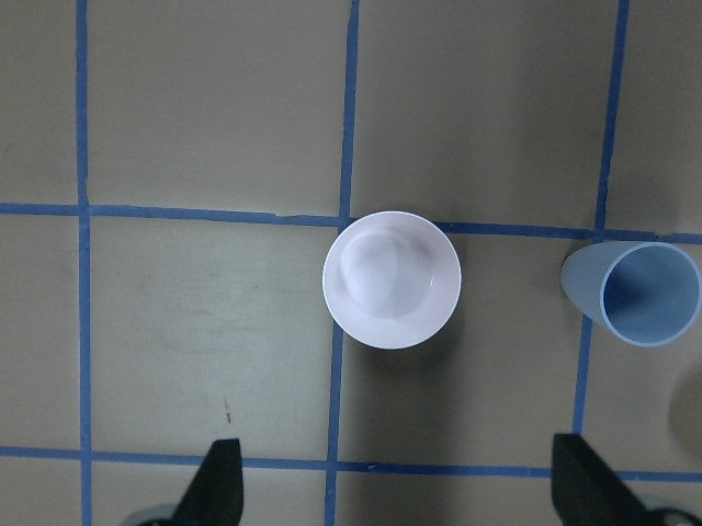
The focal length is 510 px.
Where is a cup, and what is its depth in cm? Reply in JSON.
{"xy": [640, 289], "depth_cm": 44.2}
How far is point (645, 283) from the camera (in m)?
0.44
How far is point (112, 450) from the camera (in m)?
0.49
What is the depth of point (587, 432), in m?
0.50
